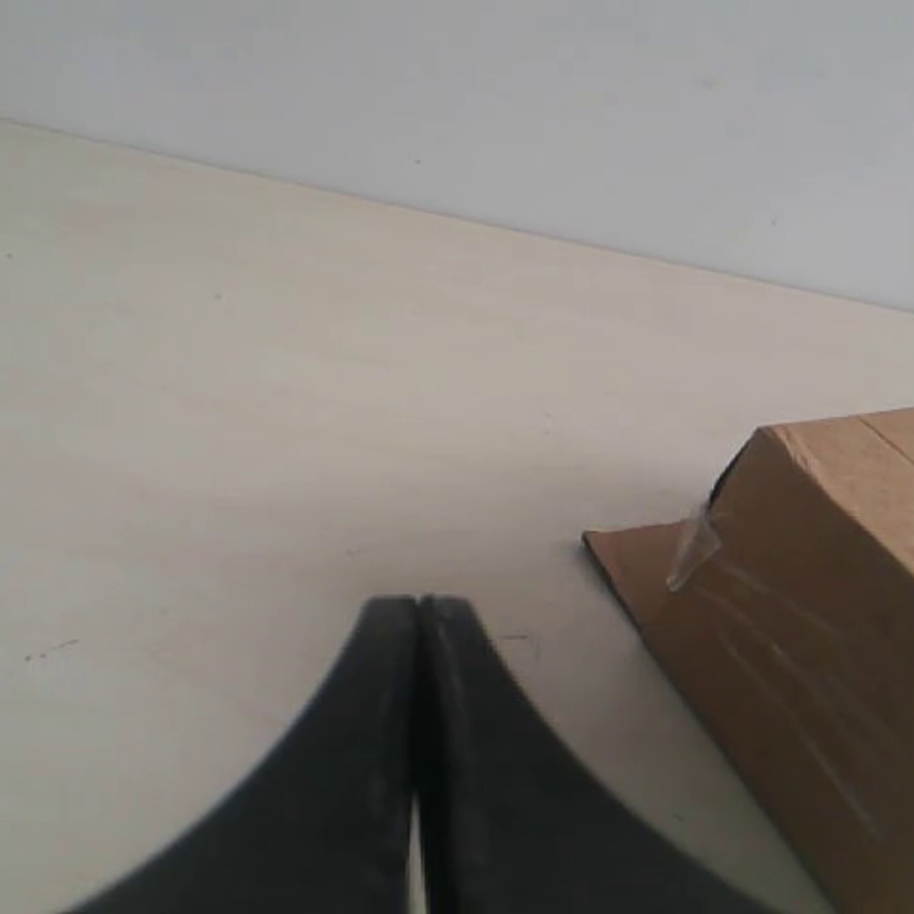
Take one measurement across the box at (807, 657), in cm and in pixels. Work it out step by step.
Physical span ~ 14.1 cm
Opposite edges: (807, 423), (807, 863)
Span in pixels = 863 - 423 = 440 px
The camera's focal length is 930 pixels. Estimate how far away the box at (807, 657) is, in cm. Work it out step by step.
Distance = focal length * physical span / span in pixels = 930 * 14.1 / 440 = 29.8 cm
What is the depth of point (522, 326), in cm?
56.9
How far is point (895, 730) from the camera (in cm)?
26.9
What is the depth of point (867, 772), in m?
0.278
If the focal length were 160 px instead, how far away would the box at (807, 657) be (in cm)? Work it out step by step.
Distance = focal length * physical span / span in pixels = 160 * 14.1 / 440 = 5.1 cm
